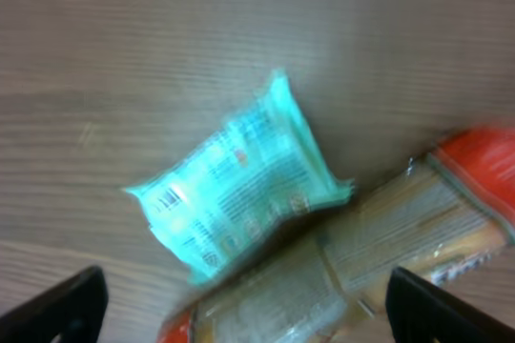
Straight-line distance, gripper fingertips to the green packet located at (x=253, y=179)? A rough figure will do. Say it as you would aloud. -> four inches
